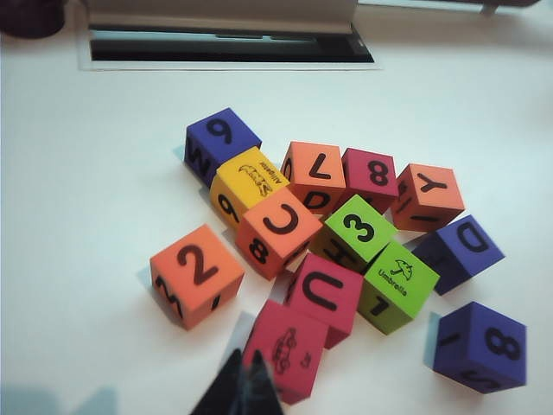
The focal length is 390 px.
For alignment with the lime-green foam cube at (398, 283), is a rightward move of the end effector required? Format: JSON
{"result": true}
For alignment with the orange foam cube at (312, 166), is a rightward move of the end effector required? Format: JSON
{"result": true}
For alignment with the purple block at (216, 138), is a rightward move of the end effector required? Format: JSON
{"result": false}
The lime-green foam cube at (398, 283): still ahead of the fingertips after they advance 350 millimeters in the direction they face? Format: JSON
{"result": false}
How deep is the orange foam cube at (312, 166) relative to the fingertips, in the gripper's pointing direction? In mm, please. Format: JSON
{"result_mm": 278}
